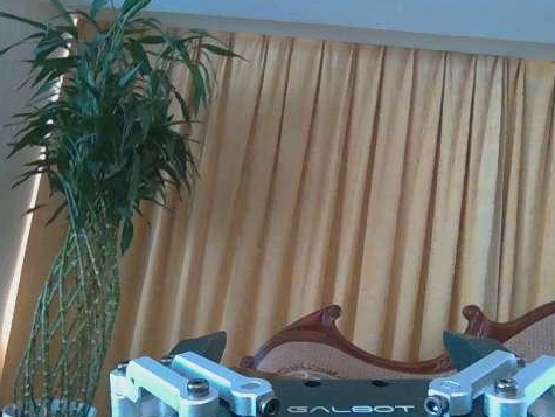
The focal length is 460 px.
1. which is deeper the surface at (431, 365) or the surface at (416, 127)
surface at (416, 127)
2. Find the real distance, not the image one, between the surface at (312, 189) and the surface at (431, 365). Use meters. Just the number.
1.12
3. Of the surface at (167, 285) and the surface at (129, 136), which is a longer way from the camera?
surface at (167, 285)
4. closest to cam between the surface at (312, 189) and the surface at (311, 361)?
surface at (311, 361)
5. what depth is the surface at (437, 287) at
Use meters. Just the number.
2.25
6. What's the distance between the surface at (167, 285) and the surface at (129, 136)? Use meters. Just the number.
0.95
7. What distance is there between the surface at (311, 361) and the surface at (437, 287)? Use meters. Just the number.
0.87
